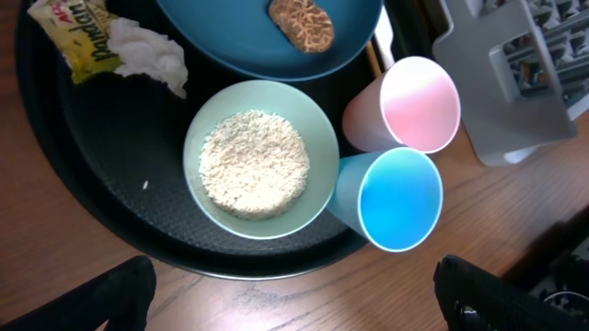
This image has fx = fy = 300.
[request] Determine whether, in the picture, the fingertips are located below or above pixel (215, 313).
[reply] above
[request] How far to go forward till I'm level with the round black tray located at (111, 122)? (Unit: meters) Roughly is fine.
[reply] 0.15 m
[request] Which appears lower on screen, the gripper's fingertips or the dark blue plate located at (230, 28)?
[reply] the gripper's fingertips
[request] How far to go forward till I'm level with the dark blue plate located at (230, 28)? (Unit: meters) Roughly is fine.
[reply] 0.22 m
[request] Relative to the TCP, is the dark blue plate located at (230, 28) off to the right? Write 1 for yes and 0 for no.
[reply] 0
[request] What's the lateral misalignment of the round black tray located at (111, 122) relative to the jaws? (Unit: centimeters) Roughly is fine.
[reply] left 14 cm
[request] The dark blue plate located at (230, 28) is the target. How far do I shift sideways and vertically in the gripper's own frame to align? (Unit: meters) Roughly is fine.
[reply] left 0.06 m / up 0.07 m
